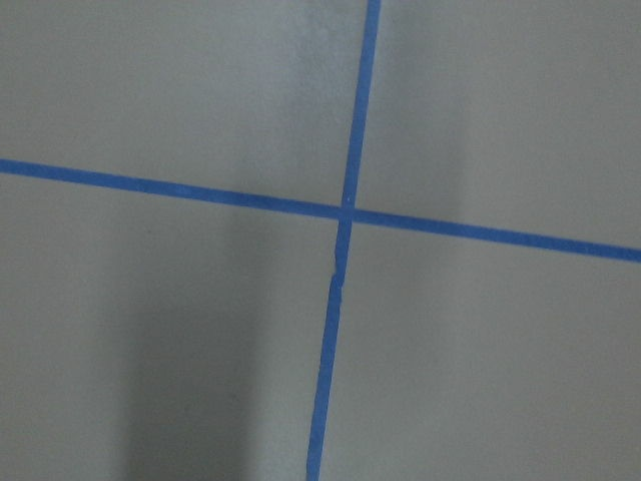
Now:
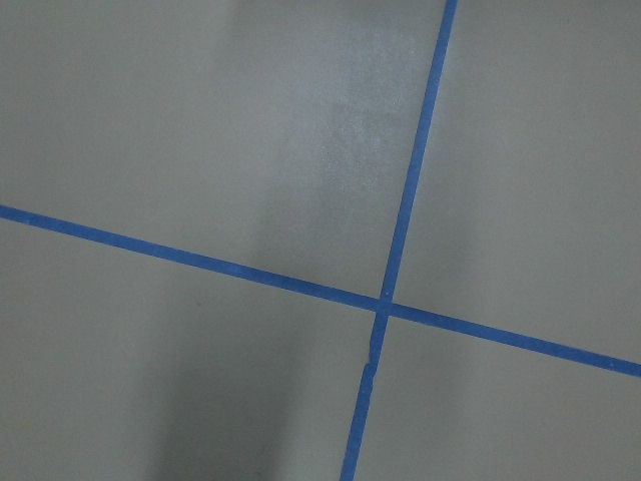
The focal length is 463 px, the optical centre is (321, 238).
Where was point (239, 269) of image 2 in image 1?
[187, 189]
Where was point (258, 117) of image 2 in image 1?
[188, 18]
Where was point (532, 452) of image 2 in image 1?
[509, 343]
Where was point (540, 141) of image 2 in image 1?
[503, 16]
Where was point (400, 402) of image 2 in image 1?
[371, 309]
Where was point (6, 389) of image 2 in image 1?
out of view
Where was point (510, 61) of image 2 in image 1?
out of view
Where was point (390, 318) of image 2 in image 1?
[353, 224]
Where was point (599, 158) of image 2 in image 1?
[568, 29]
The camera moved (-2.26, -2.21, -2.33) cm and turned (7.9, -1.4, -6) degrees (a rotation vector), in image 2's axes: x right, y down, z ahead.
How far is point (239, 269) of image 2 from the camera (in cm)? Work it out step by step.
Match in image 1: (187, 189)
Lens distortion: small
Corrected for the turn = (187, 189) rotated by (-7.9, 1.4, 6) degrees = (203, 240)
Parallax in x = 203 - 239 = -36 px
Pixels from centre = 203 - 321 = -118 px
Depth = (focal length * move right - pixels from centre * move ahead) / parallax = (463 * (-2.26) - (-118) * (-2.33)) / (-36) = (-1046.38 - 274.94) / (-36) = -1321.32 / (-36) = 36.7 cm
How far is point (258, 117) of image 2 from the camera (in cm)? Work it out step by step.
Match in image 1: (188, 18)
Lens distortion: small
Corrected for the turn = (188, 18) rotated by (-7.9, 1.4, 6) degrees = (226, 82)
Parallax in y = 82 - 117 = -35 px
Pixels from centre = 82 - 238 = -156 px
Depth = (focal length * move down - pixels from centre * move ahead) / parallax = (463 * (-2.21) - (-156) * (-2.33)) / (-35) = (-1023.23 - 363.48) / (-35) = -1386.71 / (-35) = 39.6 cm
